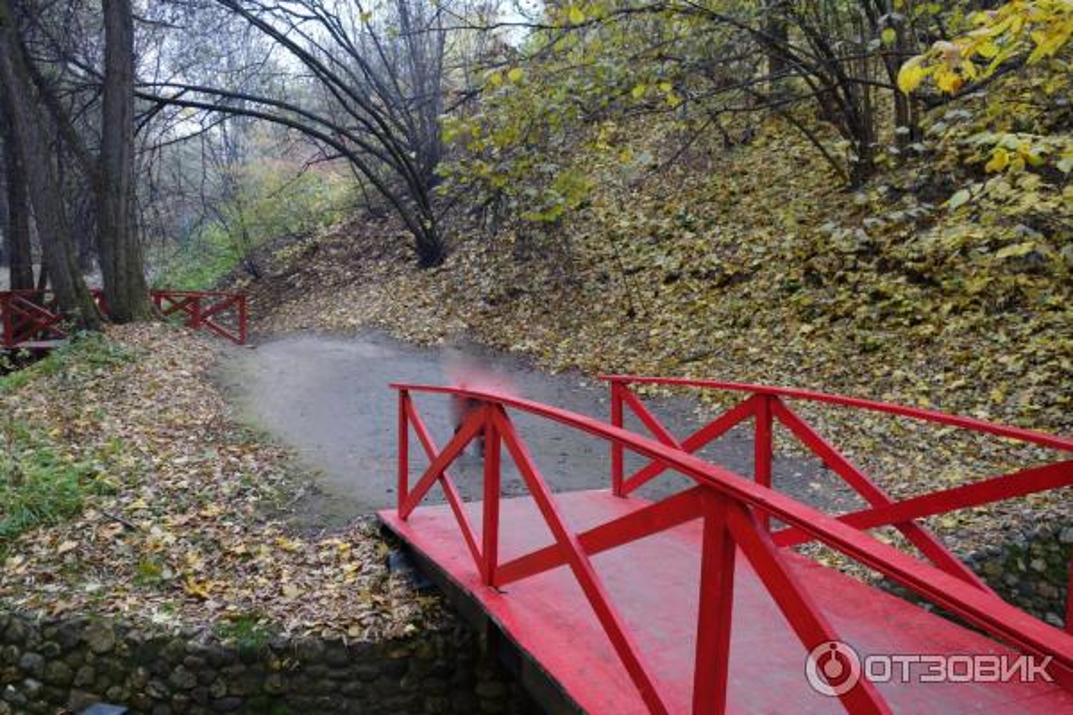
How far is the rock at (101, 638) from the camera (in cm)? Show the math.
Opposite edges: (83, 638), (116, 638)
Physical size ≈ 20.9 cm
Size in pixels = 116 - 83 = 33 px
Focal length ≈ 750 px
Distance from the camera = focal length · physical size / size in pixels = 750 · 20.9 / 33 = 475.0 cm
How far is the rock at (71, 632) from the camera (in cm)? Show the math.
Opposite edges: (69, 620), (69, 650)
Physical size ≈ 19.6 cm
Size in pixels = 650 - 620 = 30 px
Distance from the camera = focal length · physical size / size in pixels = 750 · 19.6 / 30 = 490.0 cm
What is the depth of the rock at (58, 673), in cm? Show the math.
Opposite edges: (43, 671), (74, 671)
Physical size ≈ 19.9 cm
Size in pixels = 74 - 43 = 31 px
Distance from the camera = focal length · physical size / size in pixels = 750 · 19.9 / 31 = 481.5 cm
